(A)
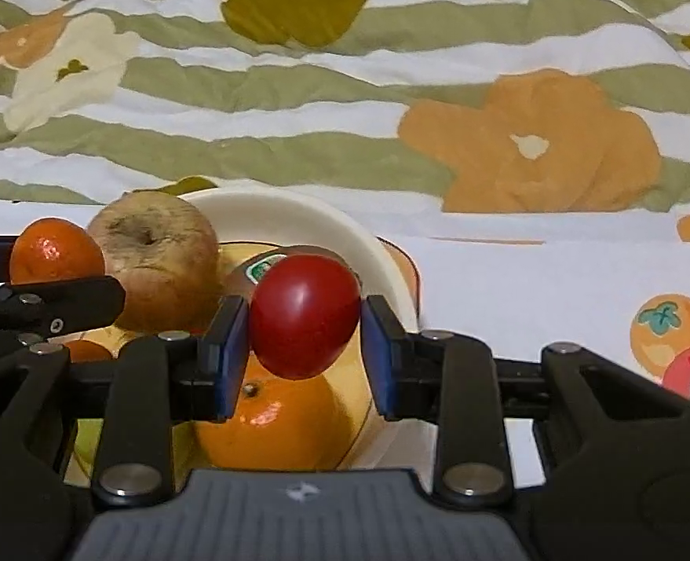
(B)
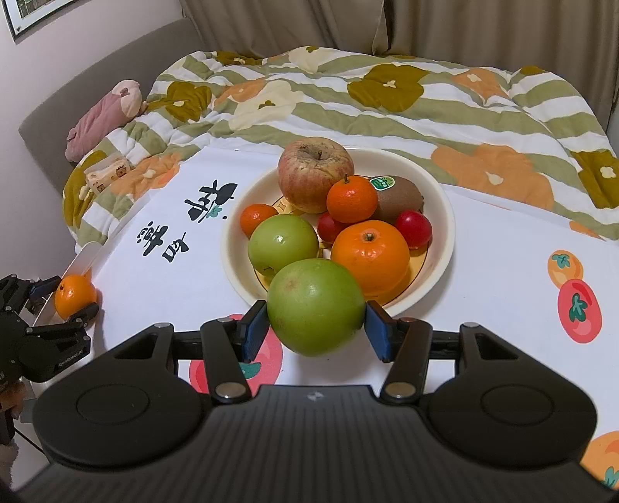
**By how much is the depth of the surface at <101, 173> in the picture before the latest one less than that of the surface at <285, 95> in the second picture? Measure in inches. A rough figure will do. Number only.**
7

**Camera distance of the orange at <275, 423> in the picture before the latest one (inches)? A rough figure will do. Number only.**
9

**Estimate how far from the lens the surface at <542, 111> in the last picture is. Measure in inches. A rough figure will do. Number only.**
24

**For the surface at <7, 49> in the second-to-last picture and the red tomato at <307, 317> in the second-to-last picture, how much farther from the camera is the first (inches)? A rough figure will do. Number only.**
30

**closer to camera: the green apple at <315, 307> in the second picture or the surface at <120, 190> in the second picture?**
green apple at <315, 307> in the second picture

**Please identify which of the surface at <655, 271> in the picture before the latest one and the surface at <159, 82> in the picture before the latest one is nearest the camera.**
surface at <655, 271> in the picture before the latest one

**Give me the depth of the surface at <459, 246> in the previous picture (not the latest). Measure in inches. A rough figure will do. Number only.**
12

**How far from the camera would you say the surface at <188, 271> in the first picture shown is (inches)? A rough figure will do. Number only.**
10

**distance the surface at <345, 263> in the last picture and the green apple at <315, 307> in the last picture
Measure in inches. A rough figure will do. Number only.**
3

